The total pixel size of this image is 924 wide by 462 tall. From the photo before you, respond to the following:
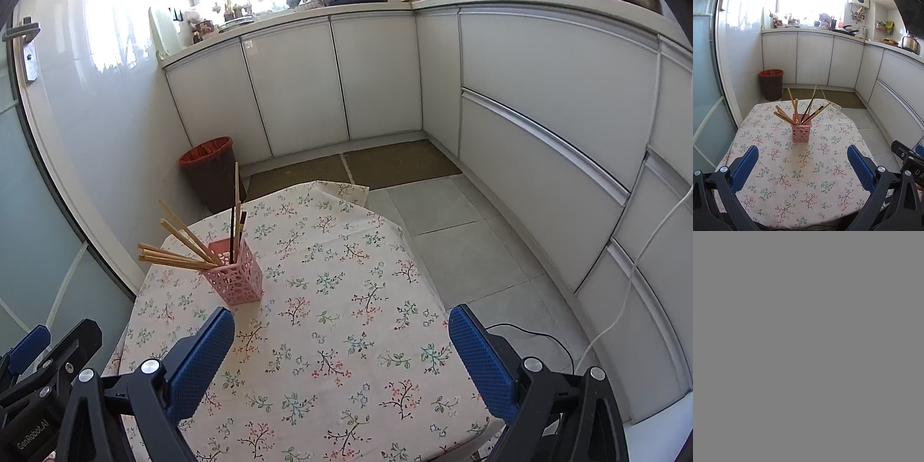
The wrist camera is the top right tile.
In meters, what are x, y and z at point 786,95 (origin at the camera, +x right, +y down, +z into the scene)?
(-0.252, -0.233, 1.255)

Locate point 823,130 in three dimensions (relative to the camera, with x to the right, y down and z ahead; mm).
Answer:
(74, 73, 519)

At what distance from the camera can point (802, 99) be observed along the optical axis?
3.990 feet

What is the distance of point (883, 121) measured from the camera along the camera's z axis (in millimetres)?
855

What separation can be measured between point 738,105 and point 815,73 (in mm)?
942

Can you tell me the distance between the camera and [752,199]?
241mm

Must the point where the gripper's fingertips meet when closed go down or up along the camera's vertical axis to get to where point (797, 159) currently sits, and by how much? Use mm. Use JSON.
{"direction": "down", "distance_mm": 129}

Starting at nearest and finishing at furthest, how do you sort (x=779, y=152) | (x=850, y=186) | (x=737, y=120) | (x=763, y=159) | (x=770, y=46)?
(x=850, y=186), (x=763, y=159), (x=779, y=152), (x=737, y=120), (x=770, y=46)

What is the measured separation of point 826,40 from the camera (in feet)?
3.283

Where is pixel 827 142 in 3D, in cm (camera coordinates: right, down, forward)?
(8.3, 11.6, 46.7)

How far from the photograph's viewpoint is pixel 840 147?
448 millimetres

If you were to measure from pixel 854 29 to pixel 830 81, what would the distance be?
1022mm

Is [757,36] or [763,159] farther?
[757,36]

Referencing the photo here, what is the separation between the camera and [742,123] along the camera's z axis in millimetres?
506

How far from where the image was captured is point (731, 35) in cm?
41.3

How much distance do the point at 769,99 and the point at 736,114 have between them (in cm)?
69.5

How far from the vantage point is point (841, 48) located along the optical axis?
41.70 inches

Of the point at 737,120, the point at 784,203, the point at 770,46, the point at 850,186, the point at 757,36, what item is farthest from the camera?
the point at 770,46

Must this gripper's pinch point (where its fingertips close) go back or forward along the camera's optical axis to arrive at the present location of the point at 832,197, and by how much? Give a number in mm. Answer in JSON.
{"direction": "forward", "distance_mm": 148}

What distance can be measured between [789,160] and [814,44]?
1160 mm

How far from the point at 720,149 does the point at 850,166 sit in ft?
1.768

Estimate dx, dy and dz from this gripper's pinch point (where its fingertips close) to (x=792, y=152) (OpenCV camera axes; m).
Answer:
(-0.056, 0.112, 0.282)

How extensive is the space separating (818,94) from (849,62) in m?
0.578

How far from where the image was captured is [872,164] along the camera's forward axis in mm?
77

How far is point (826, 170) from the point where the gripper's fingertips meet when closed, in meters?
0.294

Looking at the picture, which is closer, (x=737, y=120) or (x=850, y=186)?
(x=850, y=186)

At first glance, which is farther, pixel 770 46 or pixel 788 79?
pixel 788 79
